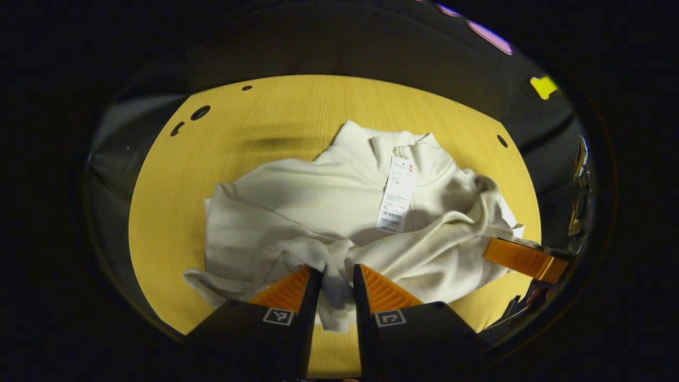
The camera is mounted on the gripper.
Query: From where this photo was taken, how far away is the cream garment @ (339, 213)?
Result: 0.222 m.
Query: From where this photo was taken, how far away is the surface at (440, 172)?
Result: 0.261 m.
Query: From where this photo was taken, how far away is the surface at (412, 99)?
Result: 0.349 m.
Query: From where this photo was taken, how far away is the surface at (377, 287)?
Result: 0.096 m.
Query: From where this photo was taken, how far away is the surface at (398, 206)?
Result: 0.237 m.
